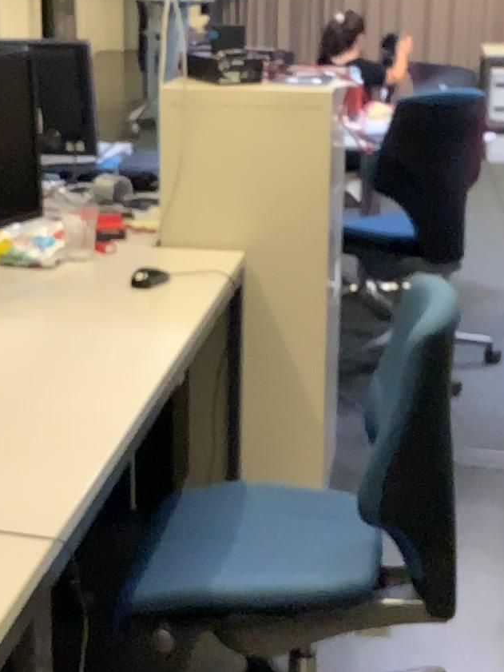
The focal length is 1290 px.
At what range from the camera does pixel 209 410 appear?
3.14 metres

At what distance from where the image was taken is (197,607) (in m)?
2.09

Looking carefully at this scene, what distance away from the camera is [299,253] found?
10.1ft

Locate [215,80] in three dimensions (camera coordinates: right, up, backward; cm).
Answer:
(-9, 62, -312)

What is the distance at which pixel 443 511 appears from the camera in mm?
2143

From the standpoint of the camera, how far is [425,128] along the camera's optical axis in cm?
414

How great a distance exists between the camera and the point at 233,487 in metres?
2.52

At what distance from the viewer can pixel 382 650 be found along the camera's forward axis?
2.67m

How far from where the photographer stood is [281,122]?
2979 mm

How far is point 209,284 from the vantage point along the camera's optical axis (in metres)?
2.72
